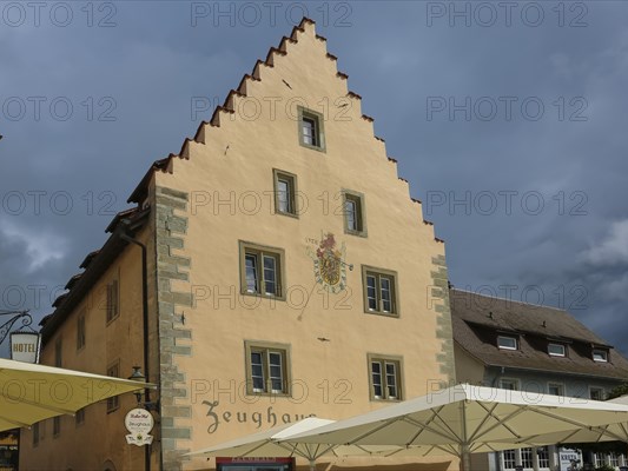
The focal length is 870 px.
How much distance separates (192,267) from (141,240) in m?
1.41

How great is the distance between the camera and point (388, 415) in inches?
490

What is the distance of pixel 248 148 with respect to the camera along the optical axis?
21221 mm

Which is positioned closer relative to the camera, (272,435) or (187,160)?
(272,435)

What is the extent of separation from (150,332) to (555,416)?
30.8ft

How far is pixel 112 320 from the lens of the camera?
21.7 meters

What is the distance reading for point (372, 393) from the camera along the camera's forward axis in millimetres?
22092

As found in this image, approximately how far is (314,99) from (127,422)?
10.7 metres

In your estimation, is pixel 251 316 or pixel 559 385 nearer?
pixel 251 316

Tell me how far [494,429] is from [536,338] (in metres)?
23.6

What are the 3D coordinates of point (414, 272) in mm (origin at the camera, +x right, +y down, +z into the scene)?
(2803, 1039, 24416)

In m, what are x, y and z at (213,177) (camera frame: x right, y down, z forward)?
(-2.34, -1.36, 20.32)

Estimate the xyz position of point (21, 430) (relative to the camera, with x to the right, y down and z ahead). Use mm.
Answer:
(-11443, 7636, 34026)

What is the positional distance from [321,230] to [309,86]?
416 cm

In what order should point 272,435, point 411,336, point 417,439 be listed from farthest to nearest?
point 411,336
point 272,435
point 417,439

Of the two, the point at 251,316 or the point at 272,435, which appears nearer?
the point at 272,435

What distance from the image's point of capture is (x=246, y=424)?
1908 centimetres

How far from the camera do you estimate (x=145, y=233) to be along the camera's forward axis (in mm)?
19436

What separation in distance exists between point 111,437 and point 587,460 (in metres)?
21.2

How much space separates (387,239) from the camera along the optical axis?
23.9 metres

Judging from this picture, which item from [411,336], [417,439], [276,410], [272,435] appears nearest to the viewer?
[417,439]

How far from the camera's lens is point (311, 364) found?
2089cm

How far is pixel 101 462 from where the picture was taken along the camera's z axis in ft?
69.9
